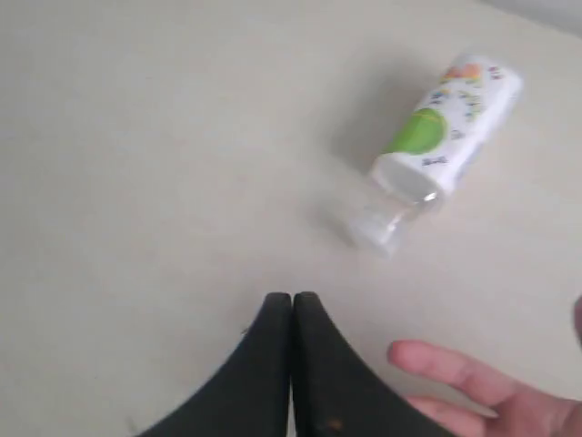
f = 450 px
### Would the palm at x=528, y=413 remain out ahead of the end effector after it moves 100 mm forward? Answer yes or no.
No

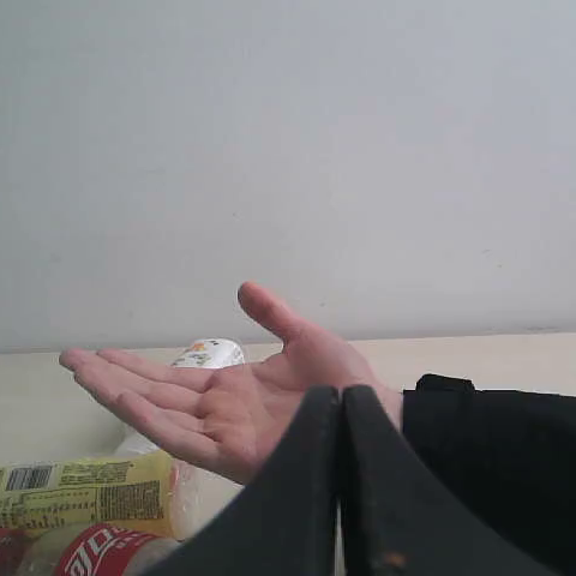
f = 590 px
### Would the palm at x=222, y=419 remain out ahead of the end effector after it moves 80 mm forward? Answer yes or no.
Yes

